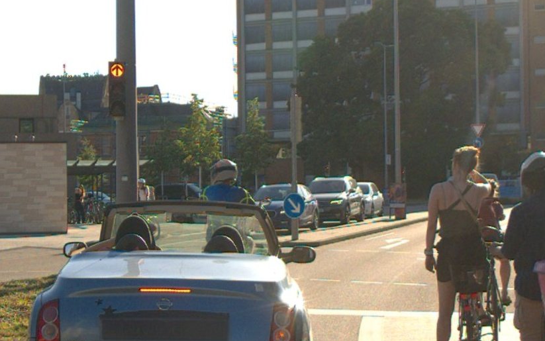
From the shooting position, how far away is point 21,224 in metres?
33.8

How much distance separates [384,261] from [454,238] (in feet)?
41.3

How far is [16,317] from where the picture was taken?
11.1 metres

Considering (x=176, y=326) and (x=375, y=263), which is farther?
(x=375, y=263)

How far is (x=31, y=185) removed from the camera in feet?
111

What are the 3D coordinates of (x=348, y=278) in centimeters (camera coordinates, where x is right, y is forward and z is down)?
(124, 1781, 169)

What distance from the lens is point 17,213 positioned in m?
33.8

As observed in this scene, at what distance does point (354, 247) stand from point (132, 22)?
34.4 feet

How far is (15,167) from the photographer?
33805mm

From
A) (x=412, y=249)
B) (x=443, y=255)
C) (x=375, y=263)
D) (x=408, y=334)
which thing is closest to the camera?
(x=443, y=255)

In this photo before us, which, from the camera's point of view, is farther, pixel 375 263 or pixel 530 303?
pixel 375 263

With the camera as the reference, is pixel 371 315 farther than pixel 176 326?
Yes

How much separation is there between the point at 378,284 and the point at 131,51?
16.8 feet

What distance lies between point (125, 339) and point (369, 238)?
24068 millimetres

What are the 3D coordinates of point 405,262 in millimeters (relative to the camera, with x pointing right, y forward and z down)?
(2595, 21373, 1724)

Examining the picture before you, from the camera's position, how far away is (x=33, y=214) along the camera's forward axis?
33.9 metres

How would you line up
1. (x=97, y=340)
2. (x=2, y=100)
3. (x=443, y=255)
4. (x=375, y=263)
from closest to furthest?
(x=97, y=340) < (x=443, y=255) < (x=375, y=263) < (x=2, y=100)

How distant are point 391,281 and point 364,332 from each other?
596 centimetres

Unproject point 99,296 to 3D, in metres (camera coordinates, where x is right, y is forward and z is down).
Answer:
(-0.95, 5.82, 0.66)

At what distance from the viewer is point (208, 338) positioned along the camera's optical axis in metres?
5.74

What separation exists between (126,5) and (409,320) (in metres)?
6.68

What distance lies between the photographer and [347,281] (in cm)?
1733

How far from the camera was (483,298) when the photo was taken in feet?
30.0
